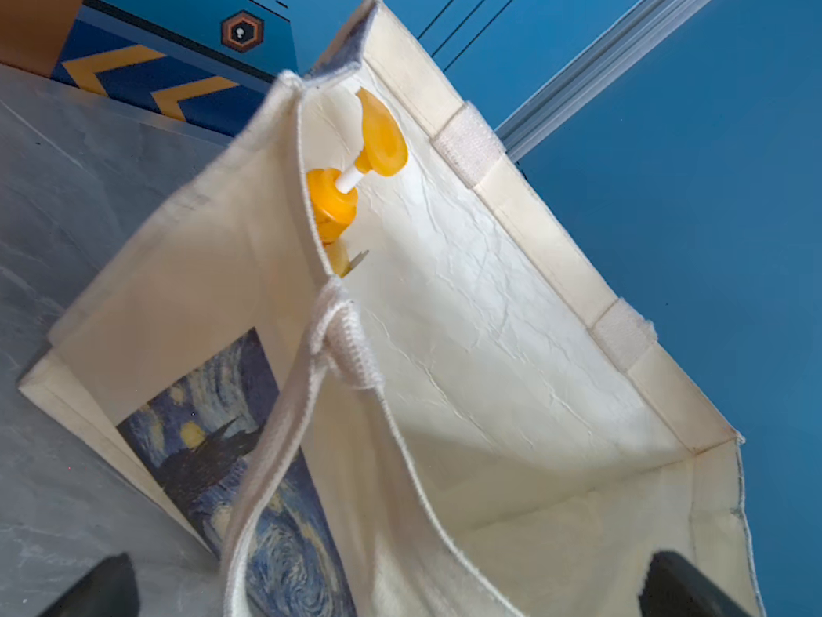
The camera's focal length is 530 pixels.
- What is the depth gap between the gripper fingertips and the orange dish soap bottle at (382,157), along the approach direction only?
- 20.4 cm
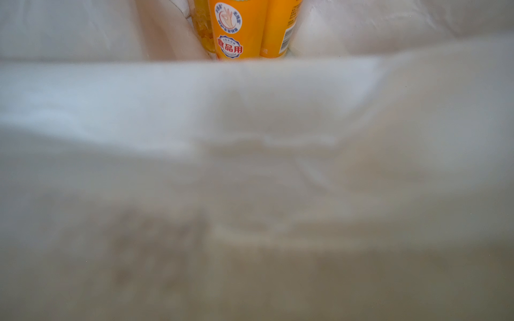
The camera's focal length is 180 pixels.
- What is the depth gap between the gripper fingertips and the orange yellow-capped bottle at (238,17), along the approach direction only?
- 11.3 cm
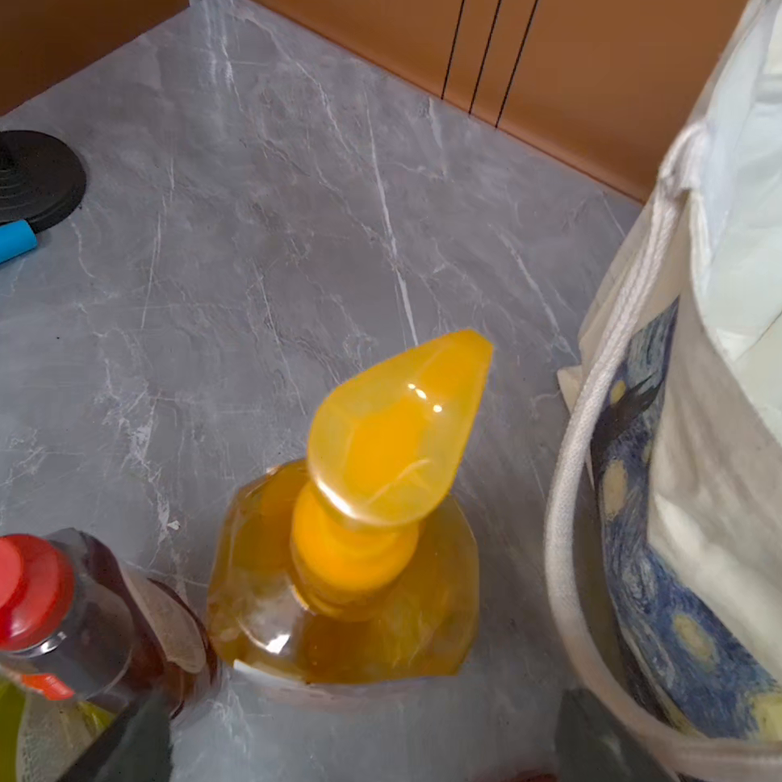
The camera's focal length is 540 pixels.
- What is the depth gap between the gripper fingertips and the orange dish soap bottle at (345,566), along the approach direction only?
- 4.4 cm
